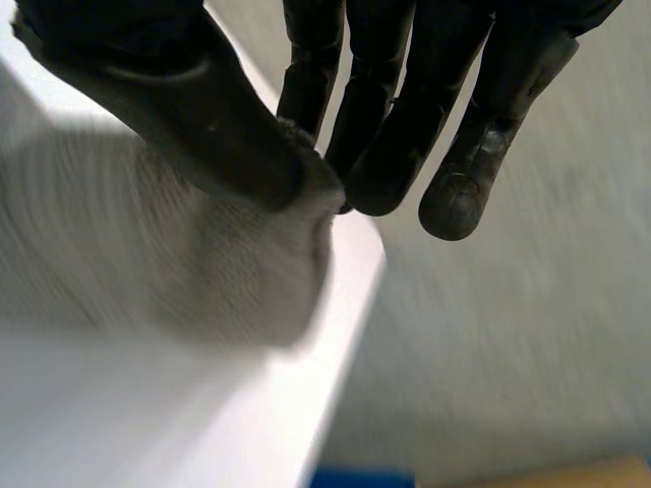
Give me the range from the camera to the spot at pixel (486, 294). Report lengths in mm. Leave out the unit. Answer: 617
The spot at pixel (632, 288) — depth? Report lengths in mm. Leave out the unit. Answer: 542
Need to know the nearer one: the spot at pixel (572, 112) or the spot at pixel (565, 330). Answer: spot at pixel (572, 112)
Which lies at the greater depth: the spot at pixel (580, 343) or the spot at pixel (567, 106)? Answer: spot at pixel (580, 343)
